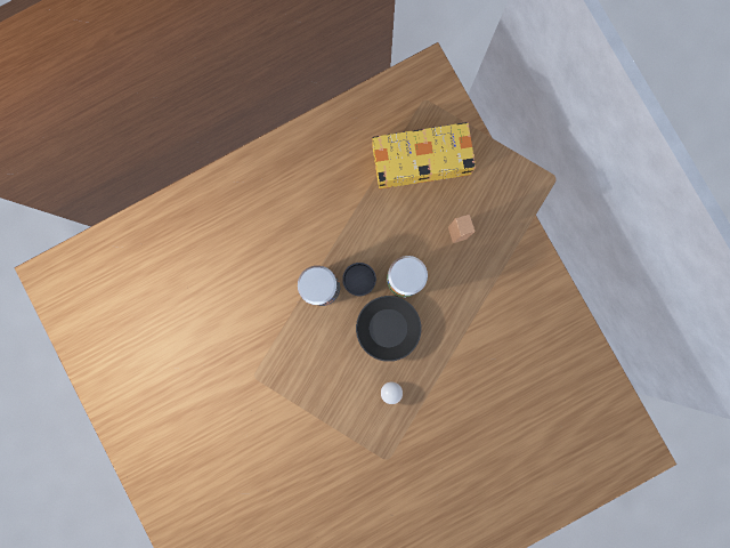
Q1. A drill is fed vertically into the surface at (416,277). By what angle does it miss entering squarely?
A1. About 0 deg.

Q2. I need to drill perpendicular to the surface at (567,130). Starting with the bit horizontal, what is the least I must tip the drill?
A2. About 0 deg.

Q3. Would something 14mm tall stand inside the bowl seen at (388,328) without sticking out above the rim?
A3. Yes.

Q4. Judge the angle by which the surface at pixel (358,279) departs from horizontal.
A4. About 0 deg.

